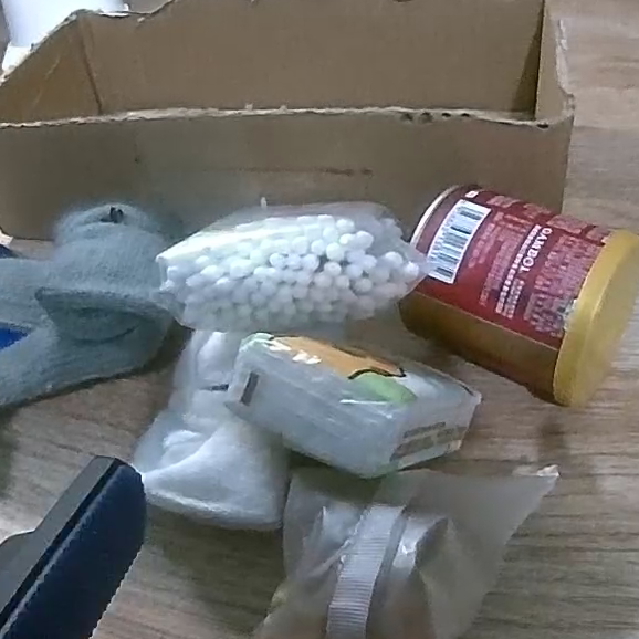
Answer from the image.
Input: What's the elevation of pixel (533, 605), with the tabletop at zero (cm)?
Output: about 0.0 cm
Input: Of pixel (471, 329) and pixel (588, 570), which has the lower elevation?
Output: pixel (588, 570)
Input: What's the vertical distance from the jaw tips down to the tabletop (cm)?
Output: about 6.9 cm
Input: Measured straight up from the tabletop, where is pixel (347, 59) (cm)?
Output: about 3.2 cm
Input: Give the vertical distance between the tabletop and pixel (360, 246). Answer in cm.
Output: about 5.9 cm
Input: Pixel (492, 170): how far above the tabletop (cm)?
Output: about 4.8 cm
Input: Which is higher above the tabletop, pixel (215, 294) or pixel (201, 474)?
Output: pixel (215, 294)
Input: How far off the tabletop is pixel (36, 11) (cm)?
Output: about 3.9 cm
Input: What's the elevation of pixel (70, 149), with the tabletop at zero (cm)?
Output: about 5.8 cm
